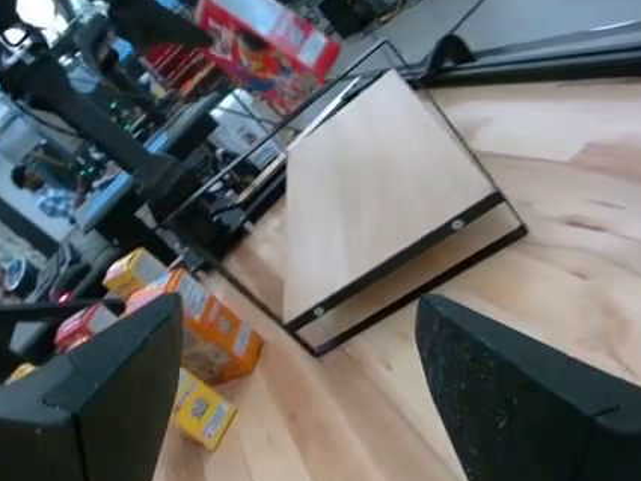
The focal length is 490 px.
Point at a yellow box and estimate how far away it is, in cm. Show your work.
Position in the image: (202, 409)
Endpoints: (182, 430), (211, 389)
Size in pixels = sqrt((211 - 182)**2 + (430 - 389)**2) = 50 px
Actual size ~ 4.3 cm
Depth = focal length * actual size / size in pixels = 490 * 4.3 / 50 = 42.1 cm
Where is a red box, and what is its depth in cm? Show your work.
Position in the image: (276, 55)
Endpoints: (200, 4), (320, 84)
Size in pixels = sqrt((320 - 200)**2 + (84 - 4)**2) = 144 px
Actual size ~ 13.3 cm
Depth = focal length * actual size / size in pixels = 490 * 13.3 / 144 = 45.3 cm
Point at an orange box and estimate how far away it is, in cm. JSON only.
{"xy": [223, 343], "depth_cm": 47.7}
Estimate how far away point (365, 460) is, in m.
0.320
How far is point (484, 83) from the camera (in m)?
0.574
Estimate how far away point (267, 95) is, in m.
0.479
